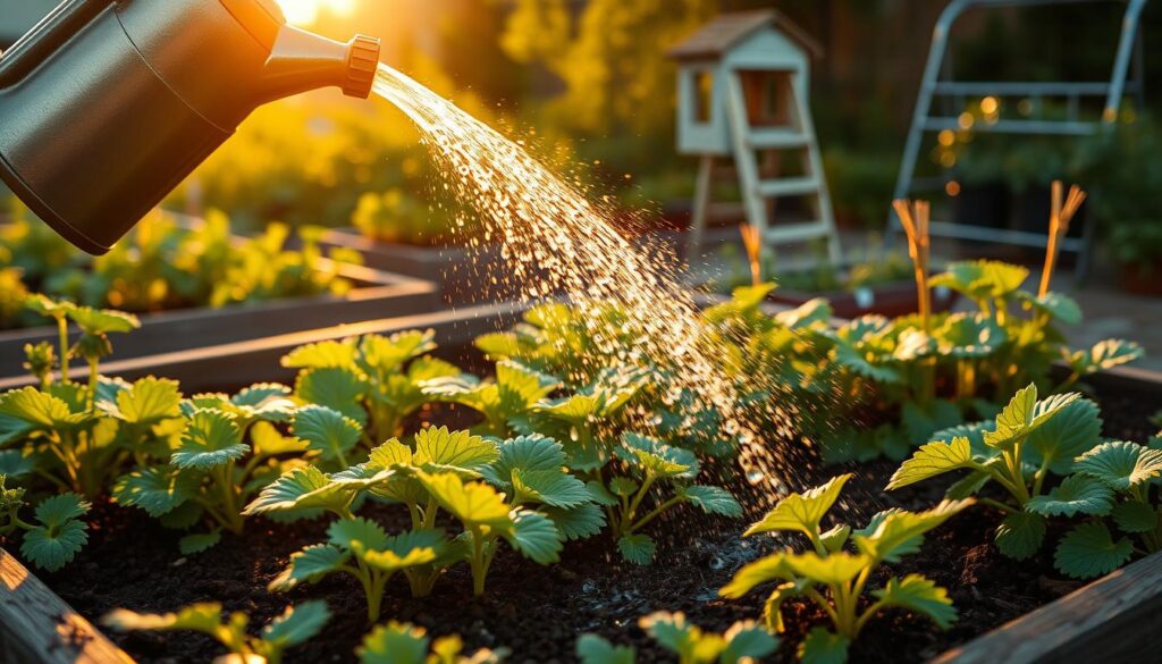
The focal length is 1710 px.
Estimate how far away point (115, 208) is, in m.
2.31
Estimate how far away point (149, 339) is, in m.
3.49
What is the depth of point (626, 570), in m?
2.44
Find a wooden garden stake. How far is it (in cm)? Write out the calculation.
Location: (923, 292)
Opposite edges: (916, 201), (929, 401)
Span in the image = sqrt((929 - 916)^2 + (401 - 201)^2) = 200 px
True span: about 34.1 cm
Depth = focal length * true span / span in the image = 1710 * 34.1 / 200 = 291.6 cm
